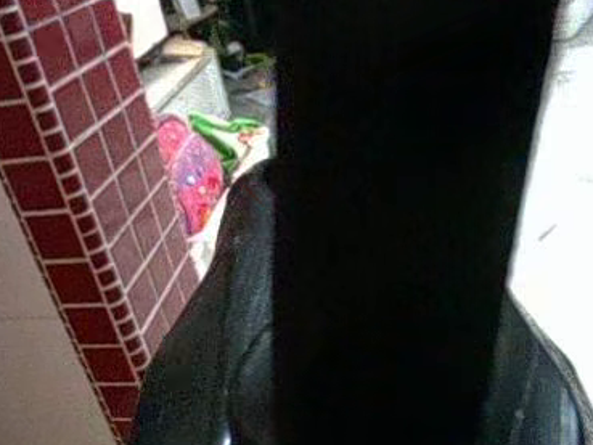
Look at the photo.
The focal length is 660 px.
- Depth order question: does point (15, 334) come after the black pole near (423, 119) going away from the camera?
= Yes
- What's the depth of point (97, 309) in this frame (inches)?
= 24.7
- dist point (31, 286) to the black pole near (423, 119) (inches)?
= 25.4
